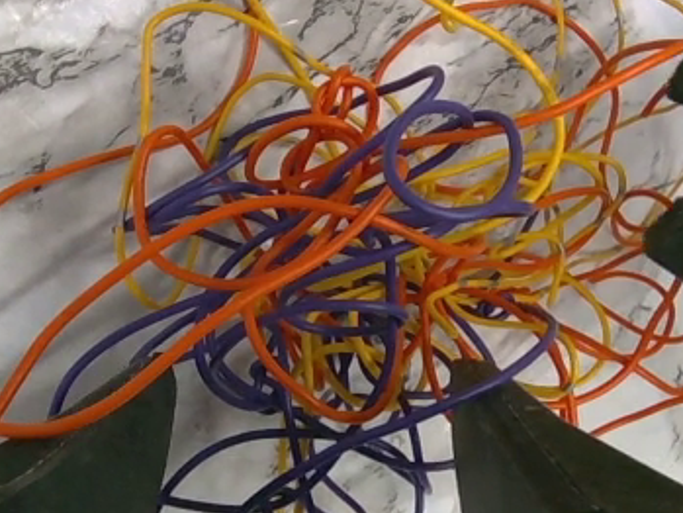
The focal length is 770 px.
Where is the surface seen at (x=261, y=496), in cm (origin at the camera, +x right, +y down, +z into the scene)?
(-1.8, 5.5, 17.4)

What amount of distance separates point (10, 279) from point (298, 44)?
0.266 ft

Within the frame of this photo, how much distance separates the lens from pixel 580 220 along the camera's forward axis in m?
0.23

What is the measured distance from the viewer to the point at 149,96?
162 millimetres

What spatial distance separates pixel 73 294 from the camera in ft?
0.52

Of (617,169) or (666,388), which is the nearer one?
(617,169)

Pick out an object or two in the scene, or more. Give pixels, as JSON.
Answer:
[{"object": "tangled cables", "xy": [345, 255]}]

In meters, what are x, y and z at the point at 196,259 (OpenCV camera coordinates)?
(-0.032, 0.001, 0.169)

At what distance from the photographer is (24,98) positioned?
0.492 ft

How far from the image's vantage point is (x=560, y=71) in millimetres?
218

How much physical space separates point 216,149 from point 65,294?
4.4 cm

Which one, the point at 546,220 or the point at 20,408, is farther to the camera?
the point at 546,220

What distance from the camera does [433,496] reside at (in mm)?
210

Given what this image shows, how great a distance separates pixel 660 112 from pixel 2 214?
19.2cm

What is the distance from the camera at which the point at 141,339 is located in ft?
0.54

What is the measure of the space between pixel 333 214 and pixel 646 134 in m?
0.15

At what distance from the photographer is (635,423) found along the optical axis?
25.0 cm

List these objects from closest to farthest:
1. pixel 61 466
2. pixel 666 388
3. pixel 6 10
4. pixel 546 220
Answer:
pixel 61 466 → pixel 6 10 → pixel 546 220 → pixel 666 388
